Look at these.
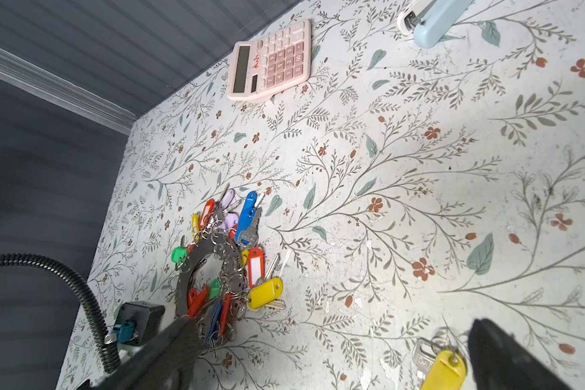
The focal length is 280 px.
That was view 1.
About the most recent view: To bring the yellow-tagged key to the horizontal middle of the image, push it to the left.
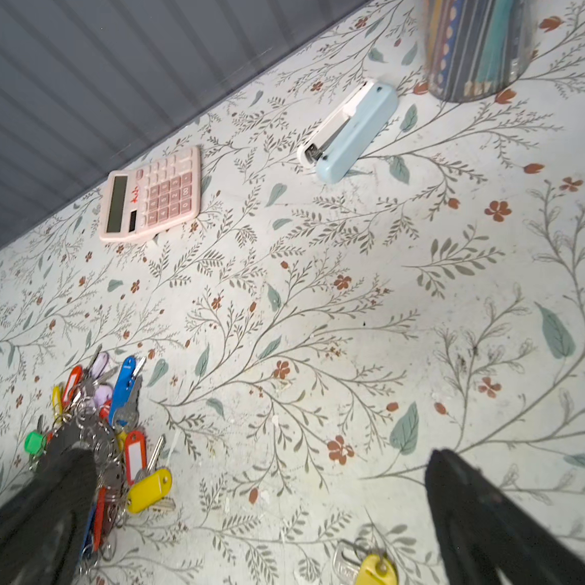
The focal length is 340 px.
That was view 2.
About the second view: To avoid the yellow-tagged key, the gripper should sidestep right.
